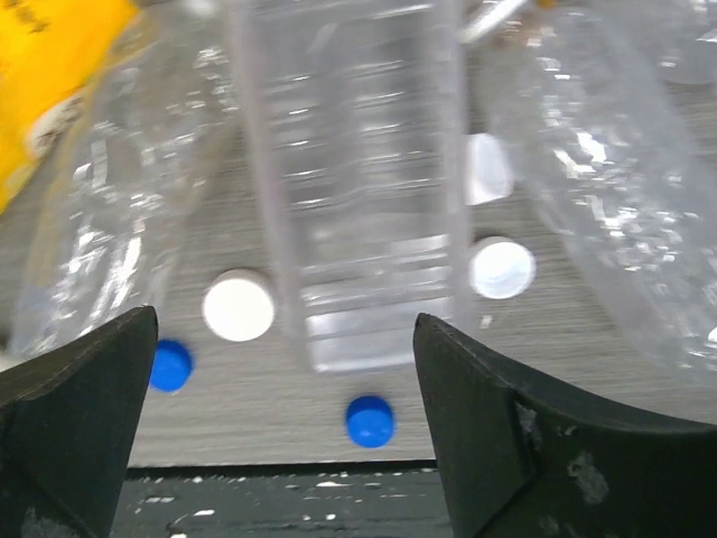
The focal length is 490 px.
Q: If I'm facing the camera, should I look to my right or left of the blue cap at column 370, row 415 to find the white cap at column 238, row 299?
A: right
Q: From the camera's view, the space between the blue cap at column 370, row 415 and the white cap at column 238, row 299 lies on which side of the white cap at column 238, row 299, left or right?
A: right
